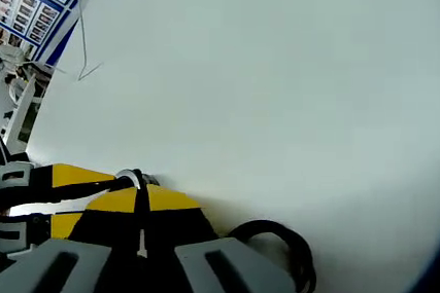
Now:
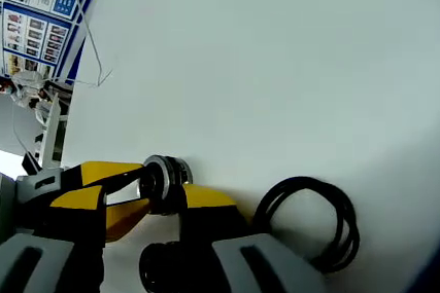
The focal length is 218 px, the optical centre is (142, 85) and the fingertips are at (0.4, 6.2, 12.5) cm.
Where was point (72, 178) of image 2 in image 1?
[42, 177]
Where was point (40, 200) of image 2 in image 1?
[10, 192]
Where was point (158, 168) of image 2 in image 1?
[129, 182]
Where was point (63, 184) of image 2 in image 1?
[31, 181]
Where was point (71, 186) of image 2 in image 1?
[40, 185]
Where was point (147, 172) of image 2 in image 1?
[118, 184]
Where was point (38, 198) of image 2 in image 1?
[5, 190]
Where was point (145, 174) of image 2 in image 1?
[116, 186]
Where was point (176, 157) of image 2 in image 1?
[149, 175]
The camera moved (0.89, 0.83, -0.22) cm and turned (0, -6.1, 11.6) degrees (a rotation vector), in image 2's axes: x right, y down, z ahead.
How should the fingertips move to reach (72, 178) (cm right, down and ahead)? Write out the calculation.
In image 1: (42, 177)
Lens distortion: too large to triangulate
Depth ≈ 15.1 cm
Right of the camera ≈ -5.4 cm
Down from the camera ≈ 7.2 cm
From the fingertips = (right, down, depth) - fingertips = (-5.4, 7.2, 15.1) - (0.4, 6.2, 12.5) = (-5.8, 1.0, 2.6) cm
If I closed now, would that point be between the fingertips? no
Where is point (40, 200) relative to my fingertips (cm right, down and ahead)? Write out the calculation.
In image 1: (10, 192)
Lens distortion: too large to triangulate
Depth ≈ 15.0 cm
Right of the camera ≈ -8.5 cm
Down from the camera ≈ 9.8 cm
From the fingertips = (right, down, depth) - fingertips = (-8.5, 9.8, 15.0) - (0.4, 6.2, 12.5) = (-8.9, 3.6, 2.5) cm
If I closed now, would that point be between the fingertips? no
